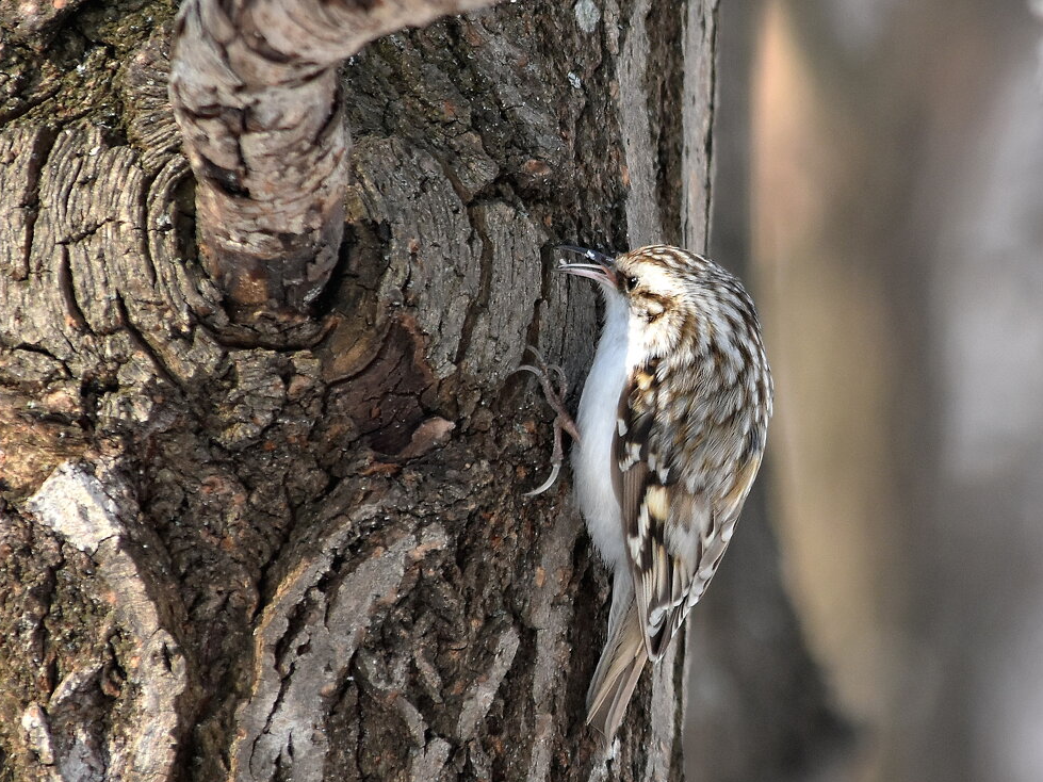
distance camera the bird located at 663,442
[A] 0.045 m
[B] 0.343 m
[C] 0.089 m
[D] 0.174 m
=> B
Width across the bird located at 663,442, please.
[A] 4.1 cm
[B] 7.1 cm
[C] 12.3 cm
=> A
